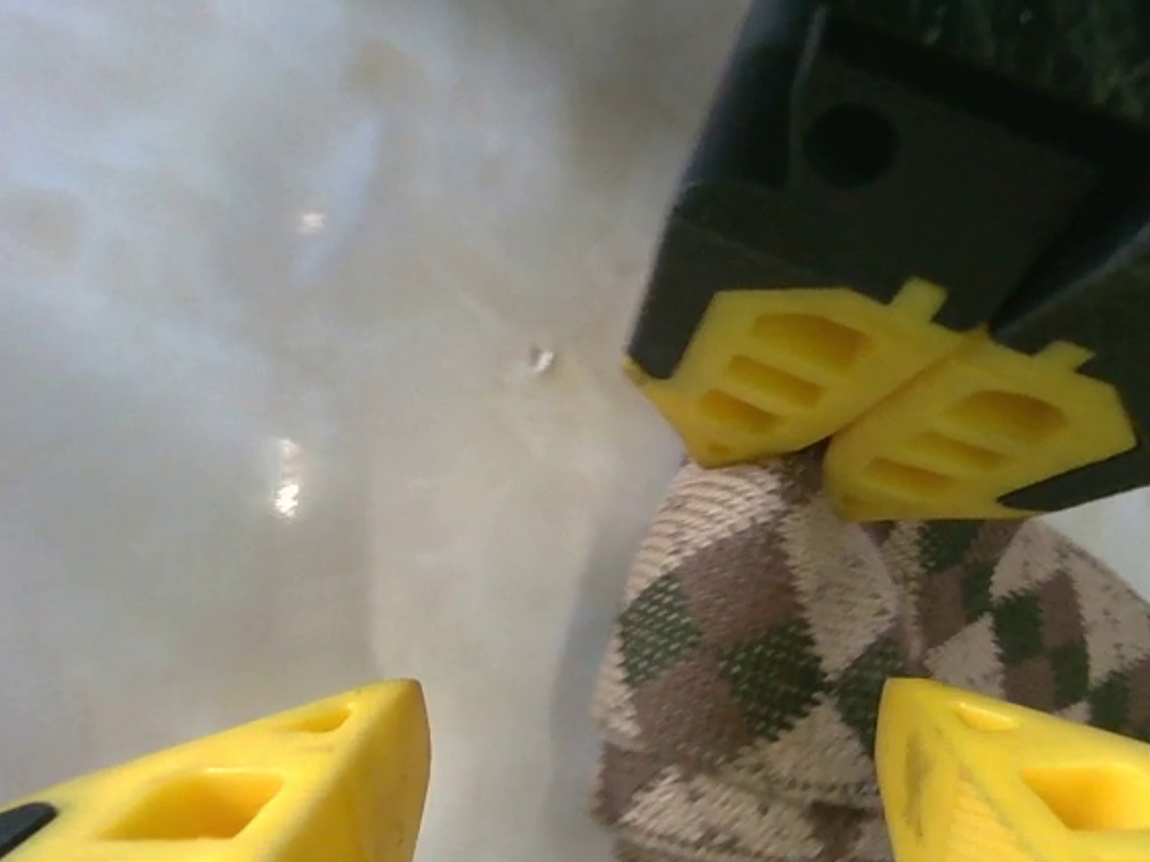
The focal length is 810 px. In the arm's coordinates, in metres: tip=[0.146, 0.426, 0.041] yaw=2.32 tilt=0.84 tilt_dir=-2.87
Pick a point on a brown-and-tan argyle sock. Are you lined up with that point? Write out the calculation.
Brown-and-tan argyle sock: pixel (767, 618)
Where the gripper would land if lowered straight down: (632, 717)
Offset right in the picture ≈ 0.014 m
Offset up in the picture ≈ 0.012 m
Picture right, in the arm's axes = (cos(yaw), sin(yaw)) = (cos(2.32), sin(2.32)) = (-0.681, 0.732)
Picture up, in the arm's axes = (-sin(yaw), cos(yaw)) = (-0.732, -0.681)
Move = offset right · picture right + offset up · picture up = 0.014 · (-0.681, 0.732) + 0.012 · (-0.732, -0.681) = (-0.018, 0.002) m
Target = tip + move = (0.146, 0.426) + (-0.018, 0.002) = (0.128, 0.428) m
Length of the move = √((-0.018)² + 0.002²) = 0.018 m
Lined up (within 0.02 m)? 0.018 < 0.02, so yes
